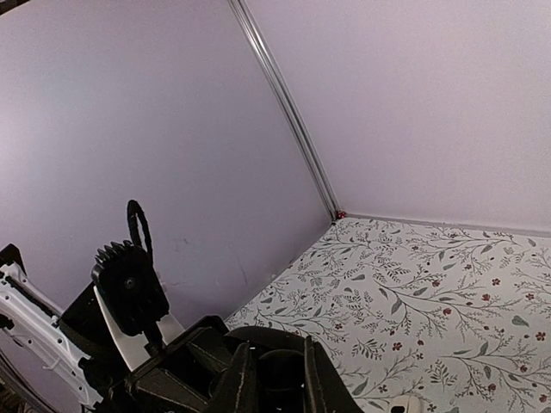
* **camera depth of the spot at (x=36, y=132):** 47.5 centimeters
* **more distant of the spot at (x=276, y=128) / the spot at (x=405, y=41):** the spot at (x=276, y=128)
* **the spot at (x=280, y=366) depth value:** 7.9 centimeters
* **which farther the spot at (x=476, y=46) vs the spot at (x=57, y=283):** the spot at (x=57, y=283)
